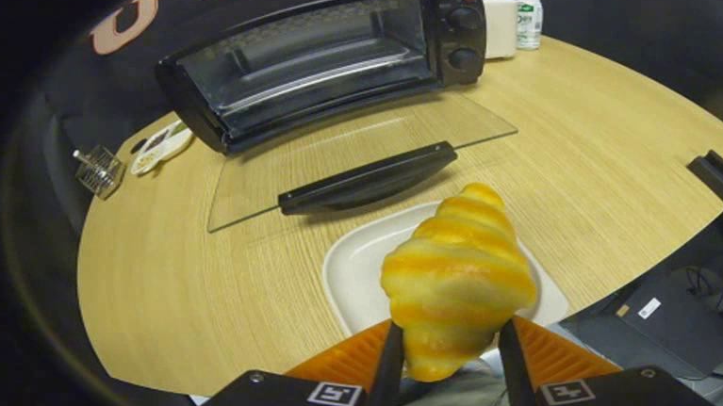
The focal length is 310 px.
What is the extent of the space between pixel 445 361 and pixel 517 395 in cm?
4.6

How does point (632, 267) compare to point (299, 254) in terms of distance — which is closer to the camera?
point (632, 267)

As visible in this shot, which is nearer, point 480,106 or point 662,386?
point 662,386

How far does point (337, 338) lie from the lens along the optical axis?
0.220 m

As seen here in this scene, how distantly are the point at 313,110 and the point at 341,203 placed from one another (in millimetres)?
191

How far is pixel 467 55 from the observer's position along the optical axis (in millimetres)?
339

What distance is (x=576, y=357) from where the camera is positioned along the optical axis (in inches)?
3.05

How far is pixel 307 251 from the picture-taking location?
27.8 centimetres

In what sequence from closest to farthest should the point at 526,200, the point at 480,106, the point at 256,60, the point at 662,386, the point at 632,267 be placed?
the point at 662,386 < the point at 632,267 < the point at 526,200 < the point at 480,106 < the point at 256,60

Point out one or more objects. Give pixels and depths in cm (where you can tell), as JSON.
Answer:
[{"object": "small bottle", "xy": [529, 18], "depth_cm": 44.3}, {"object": "black toaster oven", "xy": [322, 58]}, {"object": "wire holder", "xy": [98, 169]}, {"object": "dark handle", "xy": [368, 181], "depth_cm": 24.9}, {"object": "yellow croissant", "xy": [456, 280], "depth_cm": 11.4}, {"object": "wooden table", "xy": [162, 280]}]

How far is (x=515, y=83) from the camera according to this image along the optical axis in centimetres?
38.0

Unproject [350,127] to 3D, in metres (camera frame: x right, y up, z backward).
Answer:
(-0.018, 0.107, -0.378)

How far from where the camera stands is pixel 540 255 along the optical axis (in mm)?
210

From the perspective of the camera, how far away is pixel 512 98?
13.95 inches

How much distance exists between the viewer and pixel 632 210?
203 mm

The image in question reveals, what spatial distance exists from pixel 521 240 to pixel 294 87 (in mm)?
330

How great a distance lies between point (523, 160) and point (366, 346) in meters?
0.256

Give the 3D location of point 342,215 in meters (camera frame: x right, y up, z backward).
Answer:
(-0.018, -0.013, -0.290)
